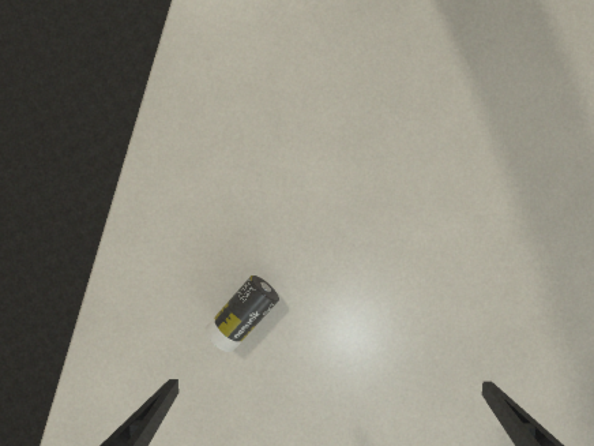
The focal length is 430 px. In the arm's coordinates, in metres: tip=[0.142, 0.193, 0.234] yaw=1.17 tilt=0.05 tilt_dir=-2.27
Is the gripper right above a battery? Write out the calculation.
Battery: pixel (241, 314)
Spot straight below the gripper: (335, 263)
Gap right in the image: about -0.062 m
Gap up in the image: about -0.030 m
Image right, in the arm's axes = (cos(yaw), sin(yaw)) = (cos(1.17), sin(1.17)) = (0.390, 0.921)
Image up, in the arm's axes = (-sin(yaw), cos(yaw)) = (-0.921, 0.390)
Move = gap right * image right + gap up * image up = -0.062 * (0.390, 0.921) + (-0.030) * (-0.921, 0.390) = (0.003, -0.069) m
New position = tip + move = (0.142, 0.193) + (0.003, -0.069) = (0.145, 0.124) m
Length of the move = sqrt(0.003^2 + (-0.069)^2) = 0.069 m
Lined up (within 0.02 m)? 0.069 >= 0.02, so no
